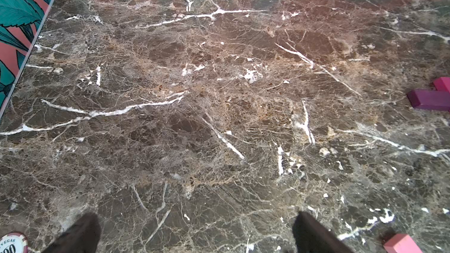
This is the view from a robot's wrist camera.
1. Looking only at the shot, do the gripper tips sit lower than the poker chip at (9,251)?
No
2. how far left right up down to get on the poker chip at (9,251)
Left: 214 millimetres, down: 156 millimetres
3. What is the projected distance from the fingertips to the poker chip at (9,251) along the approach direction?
75 millimetres
